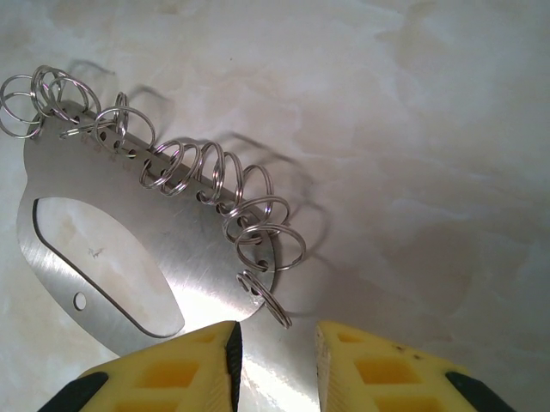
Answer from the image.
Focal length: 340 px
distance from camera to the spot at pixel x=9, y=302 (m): 0.17
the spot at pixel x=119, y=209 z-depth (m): 0.15
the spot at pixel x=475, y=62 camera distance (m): 0.10
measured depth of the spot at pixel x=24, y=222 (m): 0.17
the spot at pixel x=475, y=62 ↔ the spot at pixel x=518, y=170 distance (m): 0.03
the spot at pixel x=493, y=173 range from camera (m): 0.09
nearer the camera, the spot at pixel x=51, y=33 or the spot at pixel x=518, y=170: spot at pixel x=518, y=170
